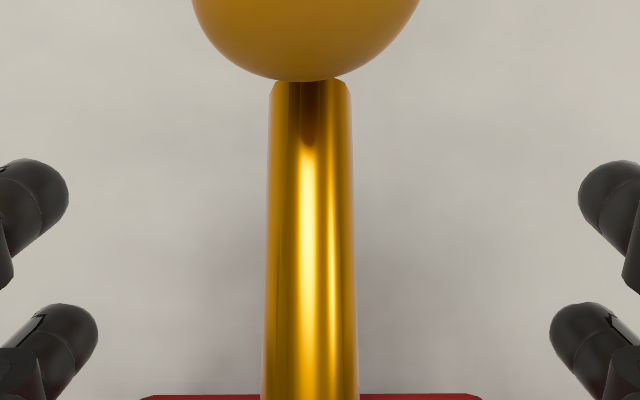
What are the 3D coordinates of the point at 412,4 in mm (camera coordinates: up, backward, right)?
(37, -109, 17)

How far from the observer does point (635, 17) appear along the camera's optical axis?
0.267 metres

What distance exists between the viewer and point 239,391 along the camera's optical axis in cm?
19.3

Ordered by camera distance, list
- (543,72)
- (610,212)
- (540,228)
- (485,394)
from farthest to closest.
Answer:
(543,72) → (540,228) → (485,394) → (610,212)

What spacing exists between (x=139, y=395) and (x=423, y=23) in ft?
0.635

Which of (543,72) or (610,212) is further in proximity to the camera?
(543,72)

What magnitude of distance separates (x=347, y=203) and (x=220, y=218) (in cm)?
10.4

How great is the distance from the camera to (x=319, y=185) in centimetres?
12.3

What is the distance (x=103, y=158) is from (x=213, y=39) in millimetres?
136

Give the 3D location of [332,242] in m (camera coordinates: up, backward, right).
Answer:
(-0.009, -0.120, 0.003)

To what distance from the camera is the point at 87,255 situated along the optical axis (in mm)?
214

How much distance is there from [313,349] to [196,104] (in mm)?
157

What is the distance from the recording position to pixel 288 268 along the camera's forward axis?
11.8 centimetres

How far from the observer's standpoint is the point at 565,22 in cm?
26.5

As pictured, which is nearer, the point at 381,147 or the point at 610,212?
the point at 610,212

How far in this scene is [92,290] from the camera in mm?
208

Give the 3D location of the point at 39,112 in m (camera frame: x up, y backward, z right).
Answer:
(0.036, -0.241, -0.116)

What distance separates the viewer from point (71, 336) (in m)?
0.132

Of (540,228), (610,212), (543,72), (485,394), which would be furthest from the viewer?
(543,72)

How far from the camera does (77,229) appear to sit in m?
0.218

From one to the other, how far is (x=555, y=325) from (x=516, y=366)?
0.064 meters

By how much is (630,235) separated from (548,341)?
104mm

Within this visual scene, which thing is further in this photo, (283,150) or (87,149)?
(87,149)
